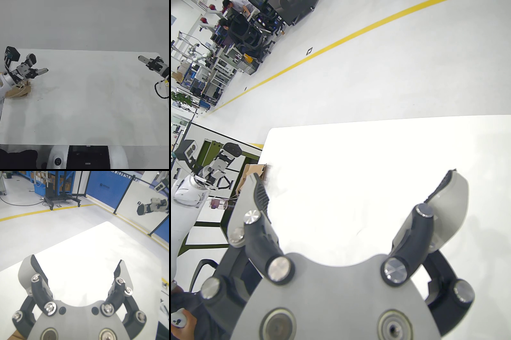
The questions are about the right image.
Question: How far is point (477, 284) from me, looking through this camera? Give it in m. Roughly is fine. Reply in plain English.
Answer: Around 0.23 meters.

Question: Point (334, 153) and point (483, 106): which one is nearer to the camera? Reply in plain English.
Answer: Looks like point (334, 153).

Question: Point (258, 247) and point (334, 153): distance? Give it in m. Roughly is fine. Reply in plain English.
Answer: ~0.44 meters

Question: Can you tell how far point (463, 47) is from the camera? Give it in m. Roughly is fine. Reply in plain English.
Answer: 0.92 meters, roughly.

